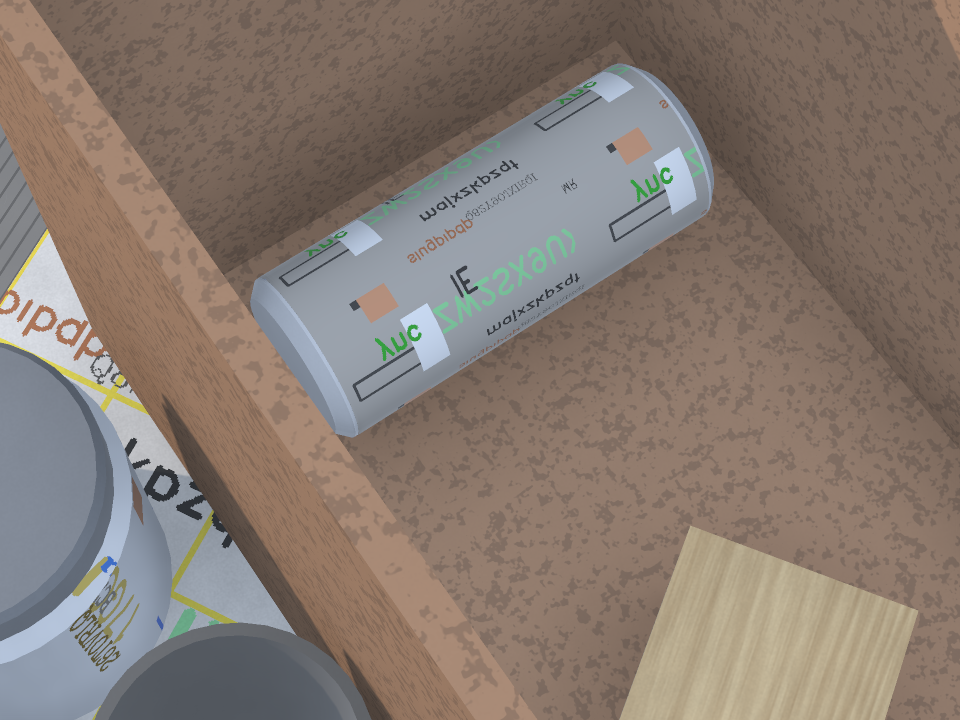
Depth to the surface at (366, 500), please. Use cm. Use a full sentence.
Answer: Relative to the camera, the surface at (366, 500) sits at a depth of 31.5 centimetres.
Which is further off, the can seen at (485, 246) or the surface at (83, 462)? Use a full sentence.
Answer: Of the can seen at (485, 246) and the surface at (83, 462), the more remote from the camera is the can seen at (485, 246).
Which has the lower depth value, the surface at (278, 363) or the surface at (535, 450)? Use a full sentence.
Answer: Of the surface at (278, 363) and the surface at (535, 450), the camera is closer to the surface at (278, 363).
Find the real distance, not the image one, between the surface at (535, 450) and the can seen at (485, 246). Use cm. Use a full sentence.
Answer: Taking depth into account, the surface at (535, 450) and the can seen at (485, 246) are 6.8 centimetres apart.
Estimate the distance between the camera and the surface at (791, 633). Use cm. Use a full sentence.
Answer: Seen from the camera, the surface at (791, 633) lies at a depth of 46.7 centimetres.
